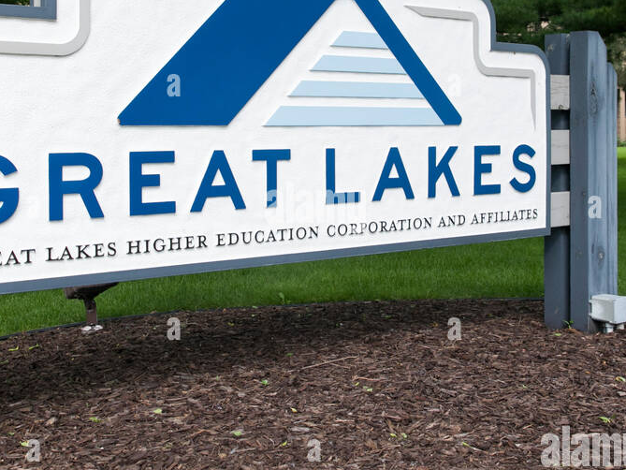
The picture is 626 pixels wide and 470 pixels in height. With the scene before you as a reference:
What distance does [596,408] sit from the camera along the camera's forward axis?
4382 millimetres

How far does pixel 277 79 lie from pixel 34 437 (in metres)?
2.06

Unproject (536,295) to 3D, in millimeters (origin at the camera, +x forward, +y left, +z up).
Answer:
(7594, -1757, -475)

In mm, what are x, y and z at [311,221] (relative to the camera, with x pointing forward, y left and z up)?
(4986, 9, 69)

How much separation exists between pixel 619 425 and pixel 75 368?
2800 mm

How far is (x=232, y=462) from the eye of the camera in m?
3.74

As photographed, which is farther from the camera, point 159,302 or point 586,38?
point 159,302

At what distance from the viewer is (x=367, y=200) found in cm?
524

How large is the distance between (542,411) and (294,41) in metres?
2.17

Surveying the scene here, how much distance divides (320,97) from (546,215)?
1906 millimetres

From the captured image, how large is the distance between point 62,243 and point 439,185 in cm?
232

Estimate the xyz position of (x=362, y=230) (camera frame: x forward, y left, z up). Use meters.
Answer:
(5.22, -0.27, 0.02)

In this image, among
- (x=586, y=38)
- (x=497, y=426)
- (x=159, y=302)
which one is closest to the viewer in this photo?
(x=497, y=426)

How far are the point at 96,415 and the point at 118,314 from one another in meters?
3.01

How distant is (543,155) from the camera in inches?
240

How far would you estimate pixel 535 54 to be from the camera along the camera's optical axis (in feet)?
19.7

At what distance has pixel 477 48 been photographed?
574 centimetres

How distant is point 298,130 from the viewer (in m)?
4.94

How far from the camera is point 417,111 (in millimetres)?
5457

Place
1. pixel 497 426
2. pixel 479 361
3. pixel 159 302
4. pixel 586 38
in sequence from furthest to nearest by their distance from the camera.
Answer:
pixel 159 302 > pixel 586 38 > pixel 479 361 > pixel 497 426

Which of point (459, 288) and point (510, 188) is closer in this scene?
point (510, 188)

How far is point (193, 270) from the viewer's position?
15.0ft

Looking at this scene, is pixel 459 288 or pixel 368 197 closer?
pixel 368 197
